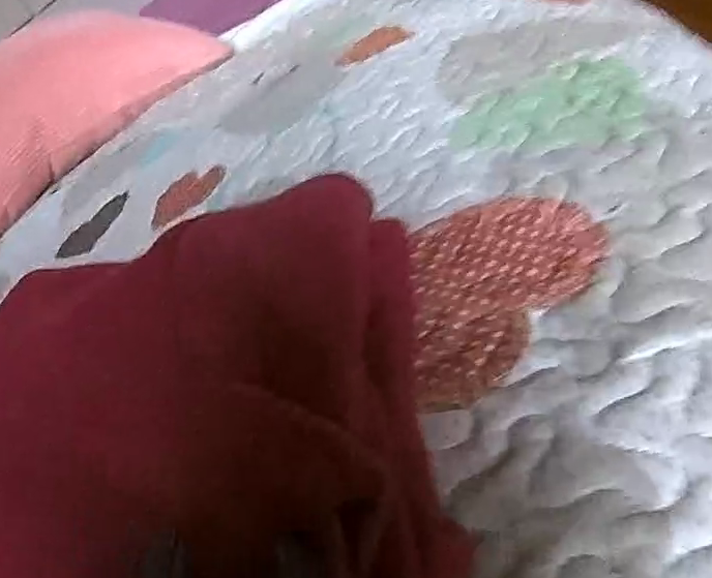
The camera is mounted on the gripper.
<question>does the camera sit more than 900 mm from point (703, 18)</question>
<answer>Yes</answer>
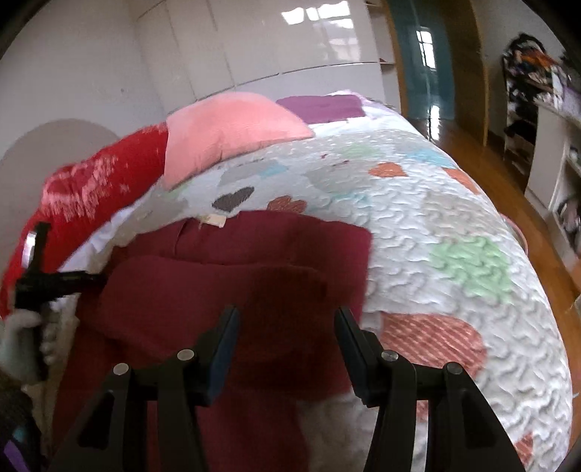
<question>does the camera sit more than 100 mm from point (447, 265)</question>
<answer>Yes</answer>
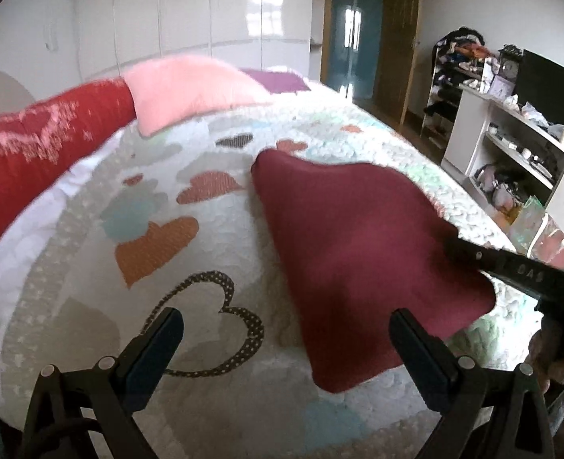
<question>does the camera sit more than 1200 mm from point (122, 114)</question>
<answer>No</answer>
